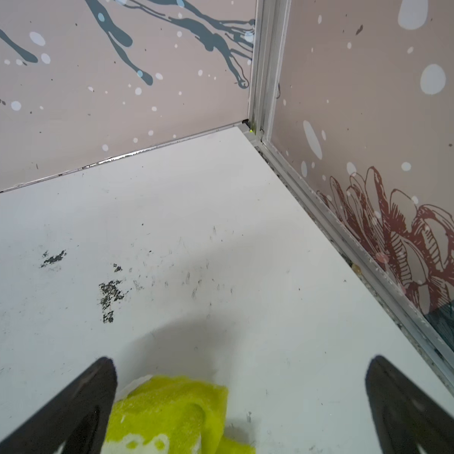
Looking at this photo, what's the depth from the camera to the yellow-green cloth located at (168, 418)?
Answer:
17.8 cm.
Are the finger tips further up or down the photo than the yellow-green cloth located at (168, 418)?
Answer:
Up.
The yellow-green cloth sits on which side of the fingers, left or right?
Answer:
Left.
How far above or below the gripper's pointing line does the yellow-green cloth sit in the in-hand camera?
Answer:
10.5 cm down.
